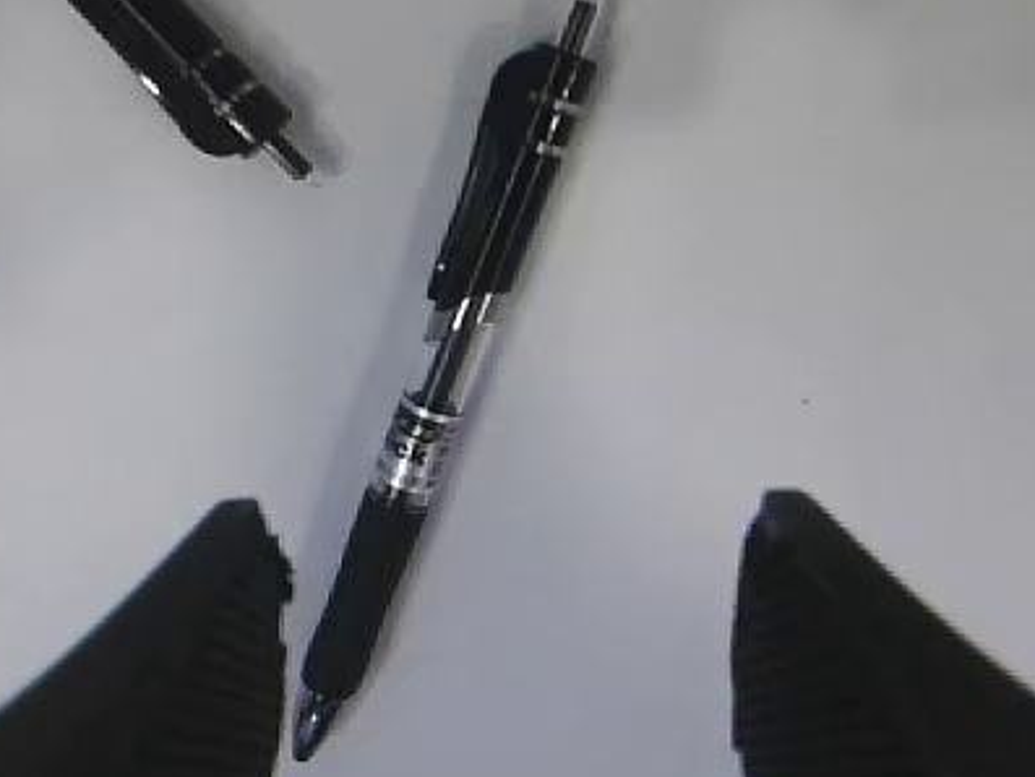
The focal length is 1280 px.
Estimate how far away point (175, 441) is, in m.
0.237
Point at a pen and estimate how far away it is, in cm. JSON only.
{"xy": [538, 92], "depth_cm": 21.2}
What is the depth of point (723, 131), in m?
0.220
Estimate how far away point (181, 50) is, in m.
0.218
